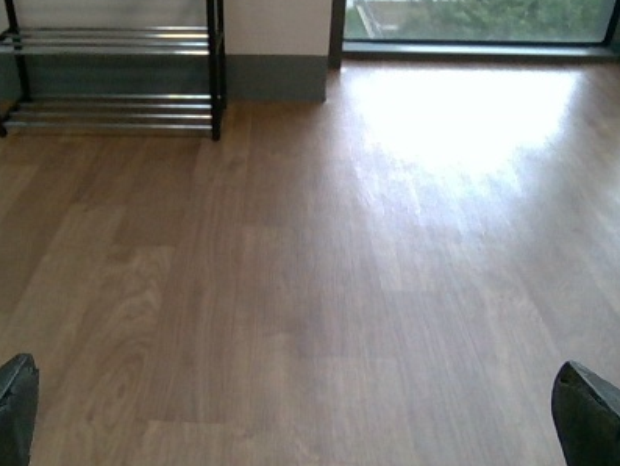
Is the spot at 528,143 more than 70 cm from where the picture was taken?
Yes
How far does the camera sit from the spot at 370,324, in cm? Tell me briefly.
The range from the camera to the spot at 370,324 is 86.5 cm.
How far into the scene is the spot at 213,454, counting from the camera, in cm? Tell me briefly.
The spot at 213,454 is at a depth of 67.0 cm.
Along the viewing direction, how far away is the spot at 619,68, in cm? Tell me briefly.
In camera coordinates, the spot at 619,68 has a depth of 189.5 cm.
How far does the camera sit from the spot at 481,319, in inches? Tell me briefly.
Measured from the camera, the spot at 481,319 is 35.1 in away.
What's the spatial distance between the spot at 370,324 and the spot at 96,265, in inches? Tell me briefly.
From the spot at 370,324 to the spot at 96,265 it is 16.9 in.
